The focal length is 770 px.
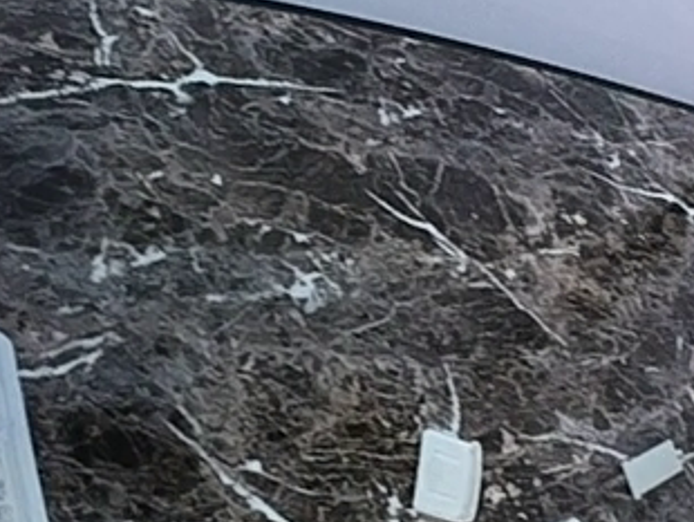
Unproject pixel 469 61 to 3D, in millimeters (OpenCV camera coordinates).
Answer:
(107, -168, 641)

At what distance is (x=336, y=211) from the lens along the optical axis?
478mm

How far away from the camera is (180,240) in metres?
0.414

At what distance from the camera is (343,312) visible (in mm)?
439

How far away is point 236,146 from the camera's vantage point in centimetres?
46.9

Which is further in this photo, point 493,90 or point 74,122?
point 493,90

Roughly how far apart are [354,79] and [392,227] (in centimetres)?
12.9

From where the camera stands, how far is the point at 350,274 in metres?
0.456

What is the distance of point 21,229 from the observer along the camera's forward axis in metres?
0.373

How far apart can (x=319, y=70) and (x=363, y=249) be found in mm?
152

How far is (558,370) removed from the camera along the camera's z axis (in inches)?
19.44

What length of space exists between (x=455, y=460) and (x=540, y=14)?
1.444 ft

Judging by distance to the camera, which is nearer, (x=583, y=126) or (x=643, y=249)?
(x=643, y=249)

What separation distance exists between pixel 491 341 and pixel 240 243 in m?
0.170

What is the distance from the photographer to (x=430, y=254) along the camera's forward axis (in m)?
0.495

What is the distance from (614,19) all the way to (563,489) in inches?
18.44

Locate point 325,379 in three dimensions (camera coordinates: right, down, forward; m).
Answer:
(-0.011, 0.064, 0.410)

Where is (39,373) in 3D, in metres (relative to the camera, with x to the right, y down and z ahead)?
(-0.144, 0.054, 0.339)

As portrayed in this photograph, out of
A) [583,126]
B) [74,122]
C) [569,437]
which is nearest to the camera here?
[74,122]

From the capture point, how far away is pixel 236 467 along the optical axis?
14.22 inches

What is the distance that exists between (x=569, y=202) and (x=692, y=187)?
20.4 cm

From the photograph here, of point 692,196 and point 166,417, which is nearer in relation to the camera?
point 166,417

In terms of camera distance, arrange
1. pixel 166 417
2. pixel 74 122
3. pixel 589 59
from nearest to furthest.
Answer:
1. pixel 166 417
2. pixel 74 122
3. pixel 589 59
